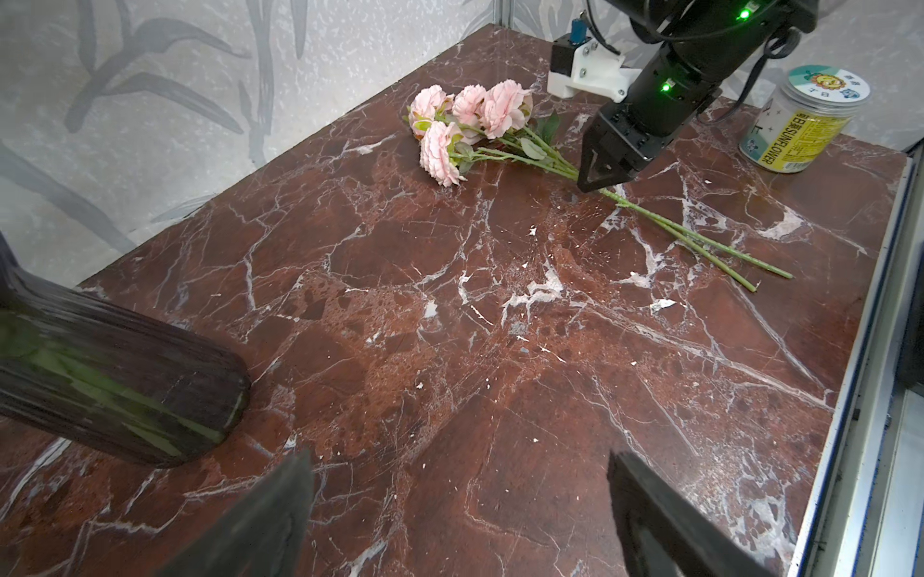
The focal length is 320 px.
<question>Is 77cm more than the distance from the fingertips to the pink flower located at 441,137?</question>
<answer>yes</answer>
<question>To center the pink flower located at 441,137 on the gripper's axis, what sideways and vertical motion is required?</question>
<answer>left by 2.4cm, then up by 6.2cm</answer>
